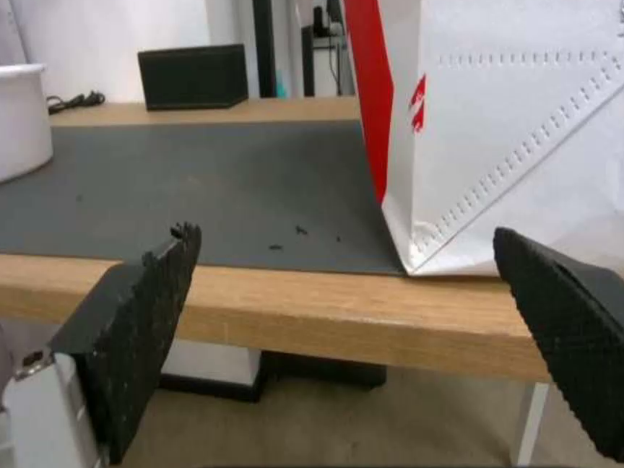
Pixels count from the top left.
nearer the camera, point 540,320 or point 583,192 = point 540,320
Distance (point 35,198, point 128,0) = 24 inches
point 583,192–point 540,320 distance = 6 inches
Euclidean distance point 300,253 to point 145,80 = 27 inches
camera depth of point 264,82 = 40 inches
